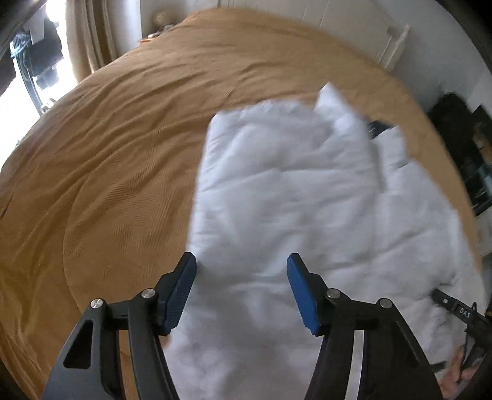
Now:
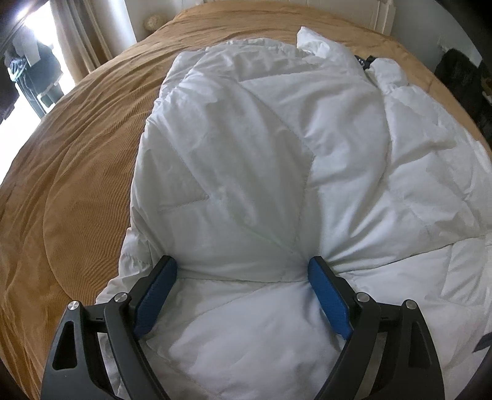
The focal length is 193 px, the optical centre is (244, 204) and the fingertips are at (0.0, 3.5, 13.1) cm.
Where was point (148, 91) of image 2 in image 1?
[175, 137]
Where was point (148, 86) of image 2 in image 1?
[172, 129]
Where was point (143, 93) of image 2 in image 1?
[168, 138]
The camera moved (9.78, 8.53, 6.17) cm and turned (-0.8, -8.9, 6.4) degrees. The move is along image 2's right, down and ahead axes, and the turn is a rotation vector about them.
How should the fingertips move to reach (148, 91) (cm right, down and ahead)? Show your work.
Match in image 1: (175, 137)
Lens distortion: too large to triangulate
Estimated depth ≈ 20.5 cm
Right of the camera ≈ -13.0 cm
Down from the camera ≈ -15.4 cm
From the fingertips = (right, down, depth) − fingertips = (-13.0, -15.4, 20.5) − (0.0, 3.5, 13.1) = (-13.0, -18.9, 7.4) cm
If I closed now, would that point be between the fingertips? no
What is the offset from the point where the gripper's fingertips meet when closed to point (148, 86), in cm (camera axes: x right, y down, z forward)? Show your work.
Match in image 1: (172, 129)
Lens distortion: too large to triangulate
Estimated depth ≈ 21.2 cm
Right of the camera ≈ -13.8 cm
Down from the camera ≈ -17.0 cm
From the fingertips = (right, down, depth) − fingertips = (-13.8, -17.0, 21.2) − (0.0, 3.5, 13.1) = (-13.8, -20.5, 8.1) cm
If I closed now, would that point be between the fingertips? no
